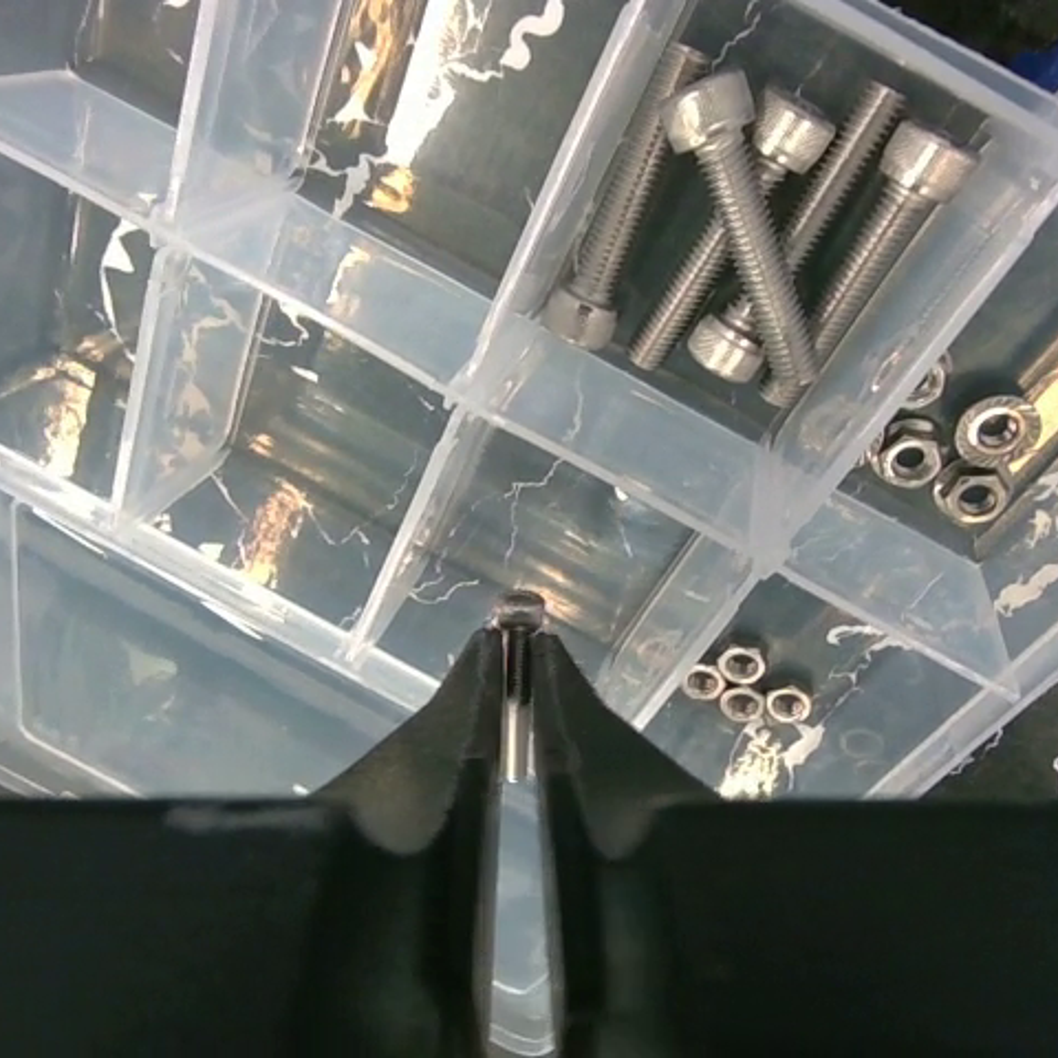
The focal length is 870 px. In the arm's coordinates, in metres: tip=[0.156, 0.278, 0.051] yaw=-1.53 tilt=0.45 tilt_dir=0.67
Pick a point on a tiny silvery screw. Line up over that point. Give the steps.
Tiny silvery screw: pixel (578, 314)
Spot straight below the gripper: (572, 538)
Error right in the image ~ 0.003 m
Error up in the image ~ 0.051 m
Image right, in the arm's axes = (cos(yaw), sin(yaw)) = (cos(-1.53), sin(-1.53)) = (0.041, -0.999)
Image up, in the arm's axes = (-sin(yaw), cos(yaw)) = (0.999, 0.041)
Move = error right * image right + error up * image up = 0.003 * (0.041, -0.999) + 0.051 * (0.999, 0.041) = (0.051, -0.001) m
Target = tip + move = (0.156, 0.278) + (0.051, -0.001) = (0.207, 0.277) m
Length of the move = sqrt(0.051**2 + (-0.001)**2) = 0.051 m
Lined up before moving (within 0.02 m)? 0.051 >= 0.02, so no
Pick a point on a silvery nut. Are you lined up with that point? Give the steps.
Silvery nut: pixel (911, 452)
Spot straight below the gripper: (572, 538)
Error right in the image ~ 0.062 m
Error up in the image ~ 0.027 m
Image right, in the arm's axes = (cos(yaw), sin(yaw)) = (cos(-1.53), sin(-1.53)) = (0.041, -0.999)
Image up, in the arm's axes = (-sin(yaw), cos(yaw)) = (0.999, 0.041)
Move = error right * image right + error up * image up = 0.062 * (0.041, -0.999) + 0.027 * (0.999, 0.041) = (0.030, -0.061) m
Target = tip + move = (0.156, 0.278) + (0.030, -0.061) = (0.186, 0.217) m
Length of the move = sqrt(0.030**2 + (-0.061)**2) = 0.068 m
Lined up (within 0.02 m)? 0.068 >= 0.02, so no
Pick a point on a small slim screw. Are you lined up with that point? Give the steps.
Small slim screw: pixel (922, 166)
Spot straight below the gripper: (572, 538)
Error right in the image ~ 0.054 m
Error up in the image ~ 0.076 m
Image right, in the arm's axes = (cos(yaw), sin(yaw)) = (cos(-1.53), sin(-1.53)) = (0.041, -0.999)
Image up, in the arm's axes = (-sin(yaw), cos(yaw)) = (0.999, 0.041)
Move = error right * image right + error up * image up = 0.054 * (0.041, -0.999) + 0.076 * (0.999, 0.041) = (0.078, -0.051) m
Target = tip + move = (0.156, 0.278) + (0.078, -0.051) = (0.234, 0.227) m
Length of the move = sqrt(0.078**2 + (-0.051)**2) = 0.093 m
Lined up (within 0.02 m)? 0.093 >= 0.02, so no
